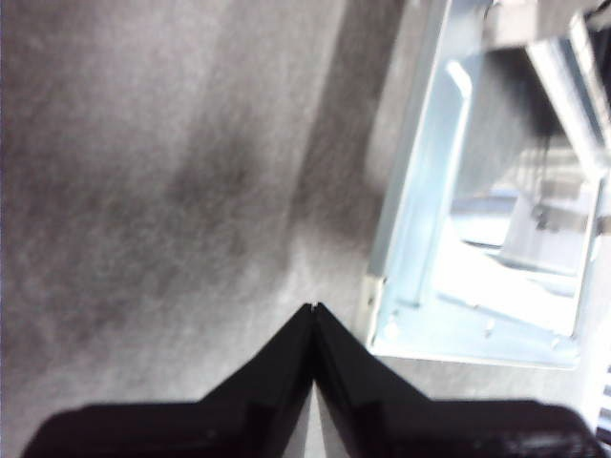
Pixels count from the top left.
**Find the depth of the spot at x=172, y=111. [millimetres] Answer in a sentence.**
I'd say 114mm.

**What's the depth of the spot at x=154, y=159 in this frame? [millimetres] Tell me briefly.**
112mm, roughly.

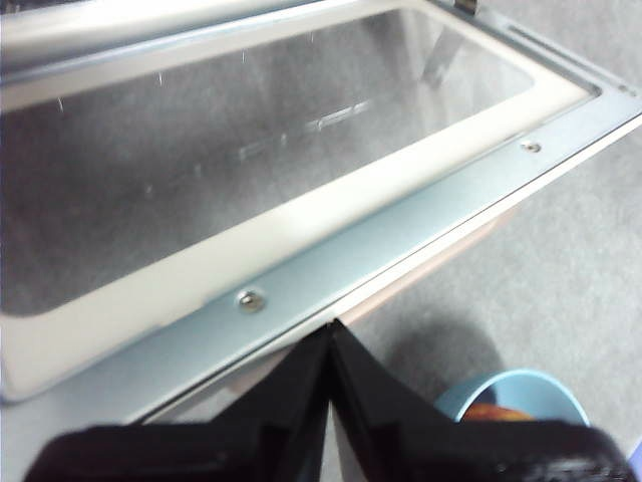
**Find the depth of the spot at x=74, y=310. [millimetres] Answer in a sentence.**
I'd say 128mm.

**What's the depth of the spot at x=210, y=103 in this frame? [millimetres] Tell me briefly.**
200mm, roughly.

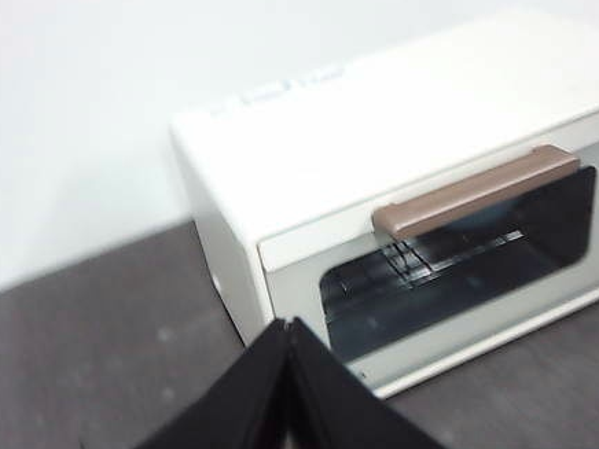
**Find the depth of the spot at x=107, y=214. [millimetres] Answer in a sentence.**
I'd say 712mm.

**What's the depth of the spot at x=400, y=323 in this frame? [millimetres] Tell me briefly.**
459mm, roughly.

